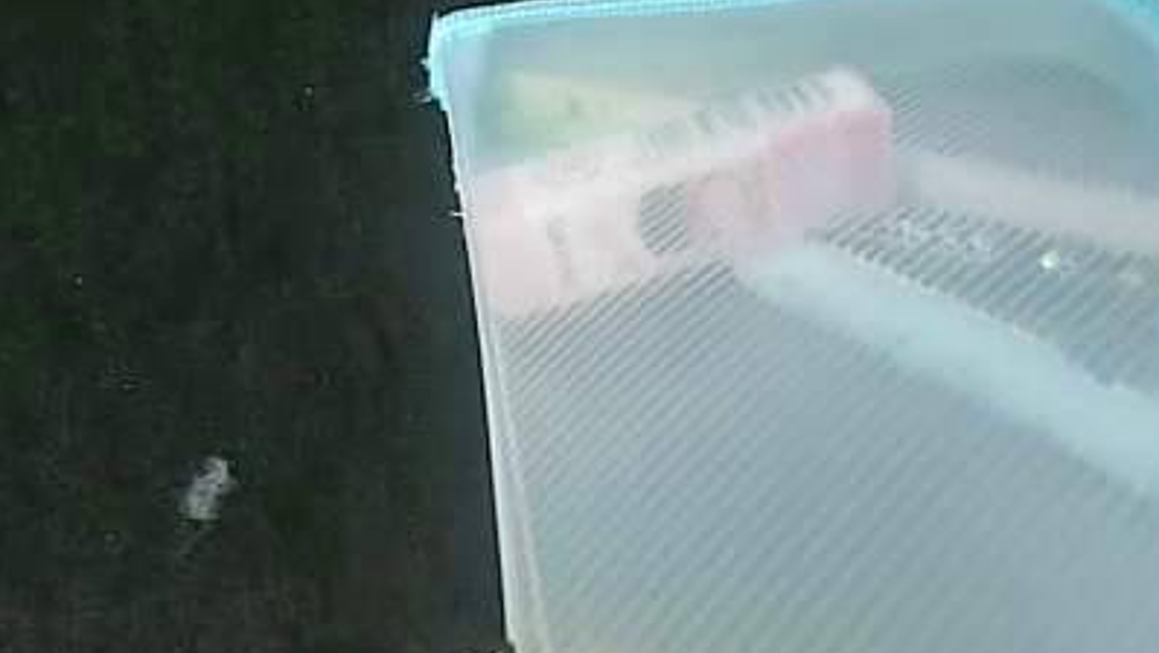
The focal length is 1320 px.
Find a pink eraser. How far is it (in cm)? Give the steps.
Pixel: (735, 179)
Endpoints: (469, 249), (888, 136)
Size in pixels = sqrt((888 - 469)^2 + (249 - 136)^2) = 434 px
Actual size: about 7.2 cm
Depth = focal length * actual size / size in pixels = 1320 * 7.2 / 434 = 21.9 cm
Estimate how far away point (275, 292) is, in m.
0.232
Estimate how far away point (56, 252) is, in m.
0.230
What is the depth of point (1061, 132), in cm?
22.4
